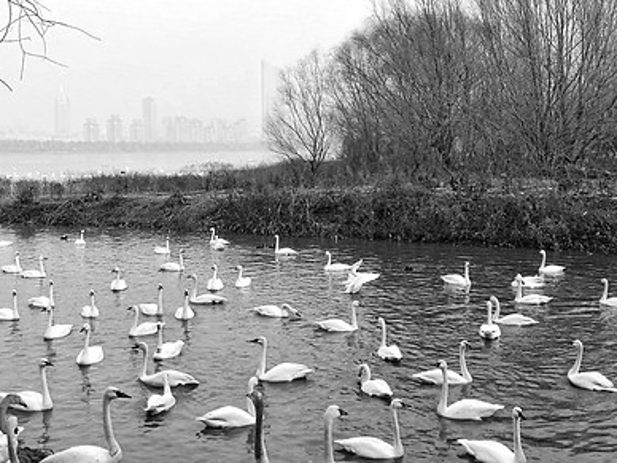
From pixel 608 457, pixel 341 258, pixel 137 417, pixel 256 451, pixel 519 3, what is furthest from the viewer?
pixel 519 3

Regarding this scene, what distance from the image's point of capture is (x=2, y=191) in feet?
165

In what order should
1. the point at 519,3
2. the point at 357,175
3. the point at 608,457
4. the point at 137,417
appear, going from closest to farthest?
the point at 608,457 → the point at 137,417 → the point at 519,3 → the point at 357,175

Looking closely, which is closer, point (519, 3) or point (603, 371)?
point (603, 371)

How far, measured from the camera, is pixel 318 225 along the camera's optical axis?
3591 centimetres

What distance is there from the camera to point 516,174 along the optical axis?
3545 cm

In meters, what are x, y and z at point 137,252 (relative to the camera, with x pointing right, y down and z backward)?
(-7.59, 0.89, -31.85)

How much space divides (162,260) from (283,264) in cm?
520

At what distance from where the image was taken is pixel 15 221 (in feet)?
143

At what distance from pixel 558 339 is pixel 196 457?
32.0 ft

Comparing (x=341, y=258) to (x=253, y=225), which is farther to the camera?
(x=253, y=225)

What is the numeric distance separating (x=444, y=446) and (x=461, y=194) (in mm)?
23361

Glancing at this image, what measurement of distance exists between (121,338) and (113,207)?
26761 millimetres

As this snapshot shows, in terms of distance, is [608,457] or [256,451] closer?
[256,451]

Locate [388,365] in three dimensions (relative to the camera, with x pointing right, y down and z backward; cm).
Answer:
(168, 277, -1493)

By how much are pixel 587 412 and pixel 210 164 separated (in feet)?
163

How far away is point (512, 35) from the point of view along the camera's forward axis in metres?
36.3

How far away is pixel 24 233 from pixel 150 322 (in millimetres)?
24169

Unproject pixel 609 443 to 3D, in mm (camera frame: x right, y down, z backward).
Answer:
(4544, 3178, -10796)

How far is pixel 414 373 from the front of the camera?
564 inches

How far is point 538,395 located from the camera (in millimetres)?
12937

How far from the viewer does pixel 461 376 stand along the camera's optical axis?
1359 cm

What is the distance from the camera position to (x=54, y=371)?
14.7 metres
